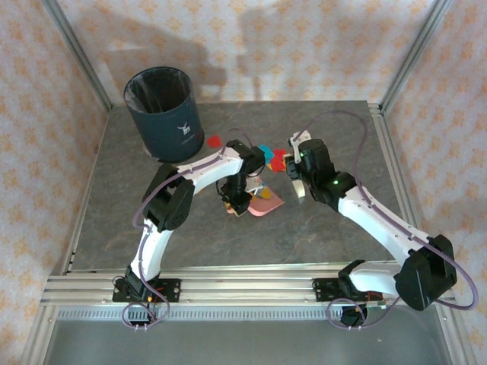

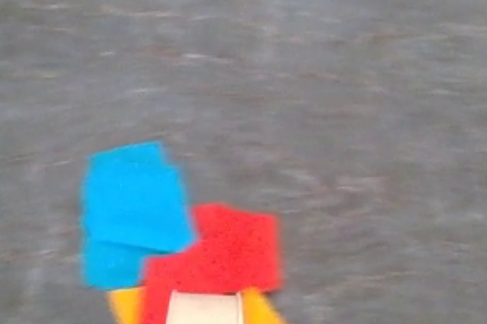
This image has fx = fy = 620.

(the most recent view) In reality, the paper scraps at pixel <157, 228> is 6cm wide.
